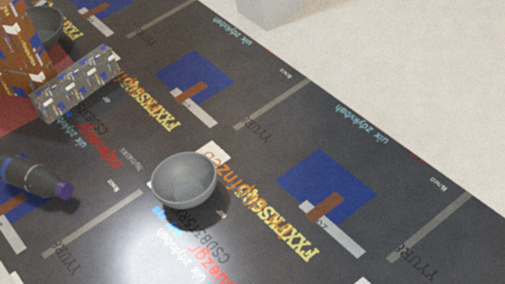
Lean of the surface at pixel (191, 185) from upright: 89°
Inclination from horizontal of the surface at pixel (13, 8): 89°
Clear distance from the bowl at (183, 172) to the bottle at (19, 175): 14.3 cm
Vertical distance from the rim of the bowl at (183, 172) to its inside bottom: 4.0 cm
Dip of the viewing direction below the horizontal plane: 46°
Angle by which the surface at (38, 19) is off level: 53°
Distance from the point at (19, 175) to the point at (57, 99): 19.1 cm
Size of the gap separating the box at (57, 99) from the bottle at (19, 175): 10.2 cm
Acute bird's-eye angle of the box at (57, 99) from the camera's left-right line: 46°
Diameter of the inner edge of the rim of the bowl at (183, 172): 10.3 cm
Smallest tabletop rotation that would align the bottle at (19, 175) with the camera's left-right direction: 31°
